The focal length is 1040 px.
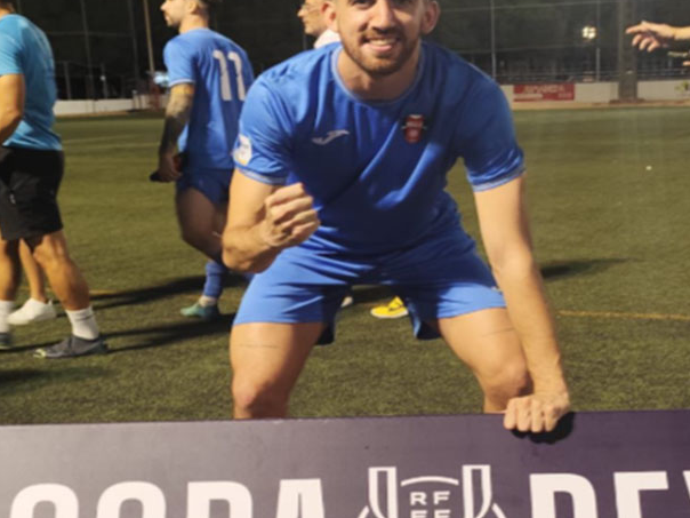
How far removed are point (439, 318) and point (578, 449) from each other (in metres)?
0.87

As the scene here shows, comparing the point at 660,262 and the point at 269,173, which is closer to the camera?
the point at 269,173

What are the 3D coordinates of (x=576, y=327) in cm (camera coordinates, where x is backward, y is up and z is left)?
(-578, -38, -130)

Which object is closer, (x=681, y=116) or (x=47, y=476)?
(x=47, y=476)

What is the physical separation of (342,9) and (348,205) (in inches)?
22.0

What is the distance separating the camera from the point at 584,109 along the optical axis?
3741cm

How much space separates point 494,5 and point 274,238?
4250cm

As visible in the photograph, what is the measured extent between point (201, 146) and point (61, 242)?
95cm

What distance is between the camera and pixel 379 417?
227 centimetres

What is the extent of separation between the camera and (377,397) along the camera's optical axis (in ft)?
15.4

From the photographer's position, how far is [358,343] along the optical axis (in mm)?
5640

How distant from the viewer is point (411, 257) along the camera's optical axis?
9.97 ft

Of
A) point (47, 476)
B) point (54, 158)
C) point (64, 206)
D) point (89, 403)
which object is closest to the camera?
point (47, 476)

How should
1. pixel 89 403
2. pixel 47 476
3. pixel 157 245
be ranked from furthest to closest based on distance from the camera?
pixel 157 245 → pixel 89 403 → pixel 47 476

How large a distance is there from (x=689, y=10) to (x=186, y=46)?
38.7m

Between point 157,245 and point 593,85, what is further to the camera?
point 593,85

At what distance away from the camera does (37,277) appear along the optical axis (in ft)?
20.5

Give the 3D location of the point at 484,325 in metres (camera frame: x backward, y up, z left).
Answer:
(-2.88, -0.18, -0.39)

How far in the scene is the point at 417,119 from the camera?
2859 mm

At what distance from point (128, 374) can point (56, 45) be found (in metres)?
45.0

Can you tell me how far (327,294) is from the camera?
9.98 ft

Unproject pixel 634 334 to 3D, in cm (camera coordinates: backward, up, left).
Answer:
(-555, -41, -157)

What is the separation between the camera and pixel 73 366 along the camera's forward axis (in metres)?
5.35
